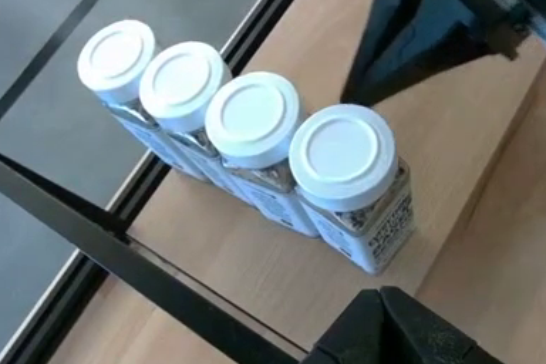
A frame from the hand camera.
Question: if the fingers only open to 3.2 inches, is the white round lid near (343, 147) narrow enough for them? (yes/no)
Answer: yes

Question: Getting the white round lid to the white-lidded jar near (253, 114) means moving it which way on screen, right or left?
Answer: left

